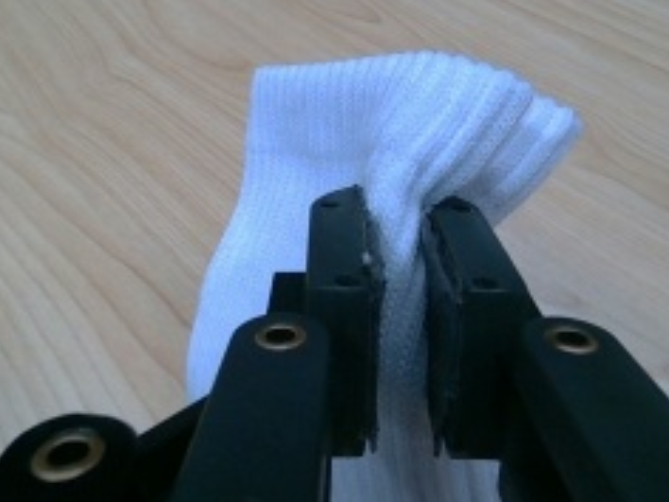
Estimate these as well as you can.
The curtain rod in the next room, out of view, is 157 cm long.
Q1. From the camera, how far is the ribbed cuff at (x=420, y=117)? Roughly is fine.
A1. 4 inches

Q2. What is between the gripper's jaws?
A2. White ribbed fabric, like a sock

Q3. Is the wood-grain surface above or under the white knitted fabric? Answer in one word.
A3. Under

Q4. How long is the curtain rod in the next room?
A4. 157 cm

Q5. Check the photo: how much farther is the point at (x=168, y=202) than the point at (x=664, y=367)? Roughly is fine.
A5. 2 inches

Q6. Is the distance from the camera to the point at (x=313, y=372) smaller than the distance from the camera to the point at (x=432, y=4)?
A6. yes

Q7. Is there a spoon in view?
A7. No, there is no spoon in view.

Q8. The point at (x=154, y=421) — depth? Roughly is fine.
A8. 8 inches

